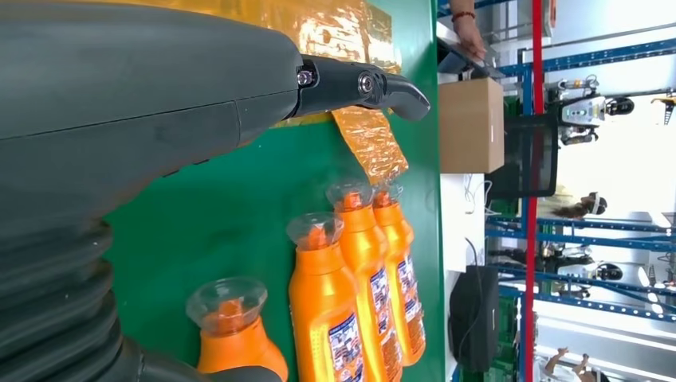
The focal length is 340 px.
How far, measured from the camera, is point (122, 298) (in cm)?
26.0
